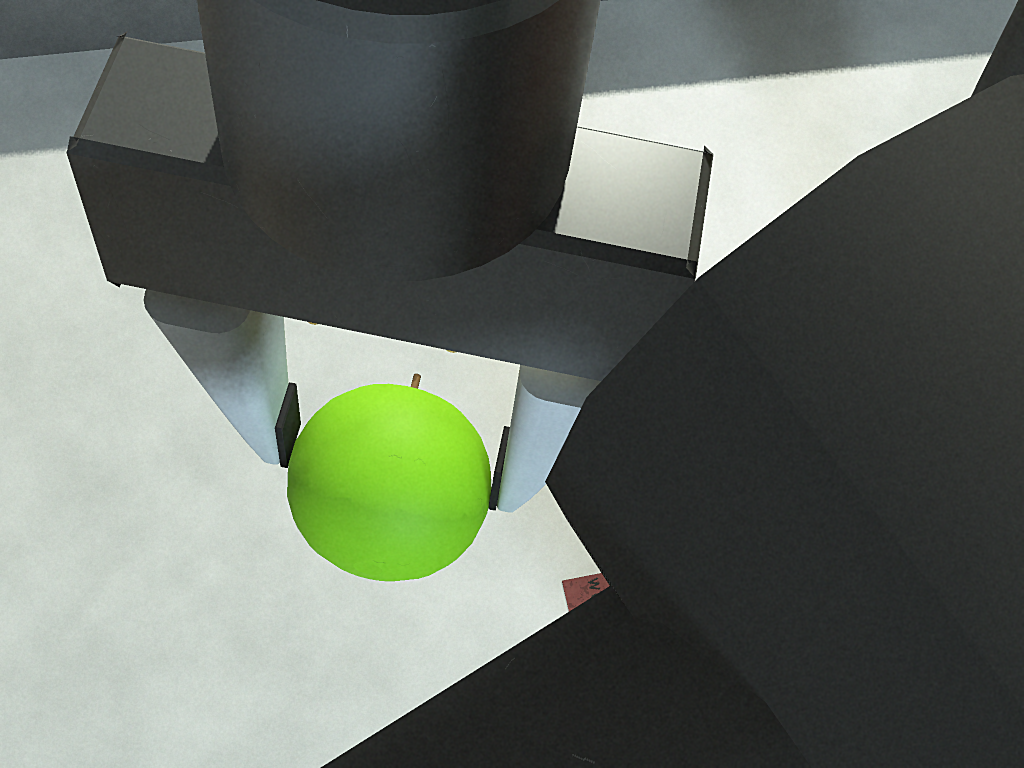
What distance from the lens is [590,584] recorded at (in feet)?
2.519

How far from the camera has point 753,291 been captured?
16.2 centimetres

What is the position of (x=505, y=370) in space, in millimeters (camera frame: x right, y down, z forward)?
(-4, -8, 826)

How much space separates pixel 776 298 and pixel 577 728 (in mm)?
63

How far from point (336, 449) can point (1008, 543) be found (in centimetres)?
26.9

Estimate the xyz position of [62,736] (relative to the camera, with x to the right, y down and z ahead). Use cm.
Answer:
(-24.0, 18.8, 72.9)

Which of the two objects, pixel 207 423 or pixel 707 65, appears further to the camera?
pixel 707 65

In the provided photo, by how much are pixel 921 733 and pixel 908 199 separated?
0.060m

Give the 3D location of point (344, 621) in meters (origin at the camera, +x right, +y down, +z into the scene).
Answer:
(-0.093, 0.132, 0.758)

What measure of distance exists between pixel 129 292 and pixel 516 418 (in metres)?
0.554

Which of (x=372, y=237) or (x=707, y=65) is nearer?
(x=372, y=237)

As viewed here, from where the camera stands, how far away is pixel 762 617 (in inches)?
6.42

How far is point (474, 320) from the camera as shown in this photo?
1.017 ft

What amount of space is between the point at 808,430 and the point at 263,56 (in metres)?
0.116

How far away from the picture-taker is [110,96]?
28.9cm

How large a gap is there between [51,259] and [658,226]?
658mm

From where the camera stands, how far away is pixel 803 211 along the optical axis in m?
0.162

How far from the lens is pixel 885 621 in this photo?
15.2 cm

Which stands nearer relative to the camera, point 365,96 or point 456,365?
point 365,96

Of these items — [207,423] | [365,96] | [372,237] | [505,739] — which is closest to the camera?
[505,739]

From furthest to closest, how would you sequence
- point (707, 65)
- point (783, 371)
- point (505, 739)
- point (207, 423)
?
point (707, 65) → point (207, 423) → point (505, 739) → point (783, 371)

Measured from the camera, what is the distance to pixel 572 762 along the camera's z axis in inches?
7.04

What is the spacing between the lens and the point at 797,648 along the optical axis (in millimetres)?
160
